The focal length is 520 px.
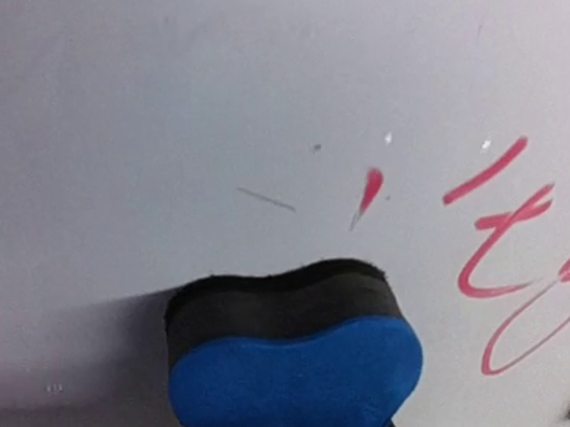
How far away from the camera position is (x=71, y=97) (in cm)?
6.8

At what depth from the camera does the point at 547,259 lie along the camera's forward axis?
0.336ft

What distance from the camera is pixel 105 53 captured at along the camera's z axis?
0.216 ft

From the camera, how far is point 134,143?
0.07m

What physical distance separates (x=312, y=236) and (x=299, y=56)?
0.03m

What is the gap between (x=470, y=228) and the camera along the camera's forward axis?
95 mm

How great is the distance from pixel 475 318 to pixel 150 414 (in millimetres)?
71

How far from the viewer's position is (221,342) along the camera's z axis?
7.5 cm

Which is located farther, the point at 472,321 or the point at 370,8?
the point at 472,321

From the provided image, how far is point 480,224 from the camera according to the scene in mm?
95

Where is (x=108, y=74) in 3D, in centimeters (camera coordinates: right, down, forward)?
(-2.5, -1.9, 6.8)

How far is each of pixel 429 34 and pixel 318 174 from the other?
28mm

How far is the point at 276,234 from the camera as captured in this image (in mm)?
85

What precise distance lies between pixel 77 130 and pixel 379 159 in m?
0.05

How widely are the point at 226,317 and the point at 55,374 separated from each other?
0.04 metres

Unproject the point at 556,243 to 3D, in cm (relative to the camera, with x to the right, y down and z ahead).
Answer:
(5.8, 0.7, 10.1)

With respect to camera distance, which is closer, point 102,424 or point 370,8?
point 370,8

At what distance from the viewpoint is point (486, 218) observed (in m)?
0.10

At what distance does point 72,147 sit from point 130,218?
0.01 m

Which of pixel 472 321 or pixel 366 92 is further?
pixel 472 321

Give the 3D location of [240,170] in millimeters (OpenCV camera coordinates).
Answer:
(-7, -7, 79)
